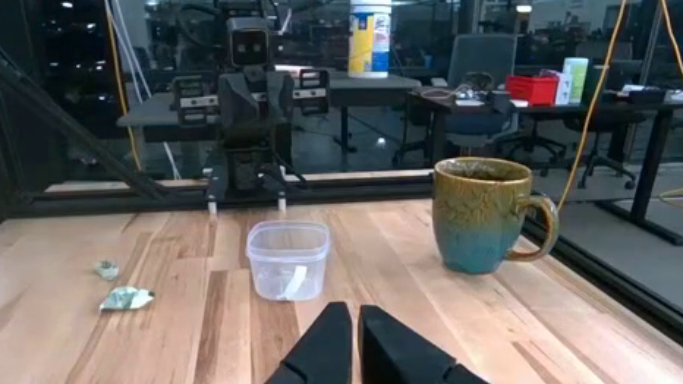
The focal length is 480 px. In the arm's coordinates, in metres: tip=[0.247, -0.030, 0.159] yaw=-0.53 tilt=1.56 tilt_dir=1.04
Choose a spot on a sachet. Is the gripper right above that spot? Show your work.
Sachet: pixel (295, 280)
Going straight down, the gripper lands: below the image
Offset right in the image ≈ -0.032 m
Offset up in the image ≈ 0.322 m
Image right, in the arm's axes = (cos(yaw), sin(yaw)) = (cos(-0.53), sin(-0.53)) = (0.863, -0.506)
Image up, in the arm's axes = (-sin(yaw), cos(yaw)) = (0.506, 0.863)
Move = offset right × image right + offset up × image up = -0.032 × (0.863, -0.506) + 0.322 × (0.506, 0.863) = (0.135, 0.294) m
New position = tip + move = (0.247, -0.030) + (0.135, 0.294) = (0.382, 0.264) m
Distance to move = √(0.135² + 0.294²) = 0.324 m
Lined up (within 0.02 m)? 0.324 ≥ 0.02, so no
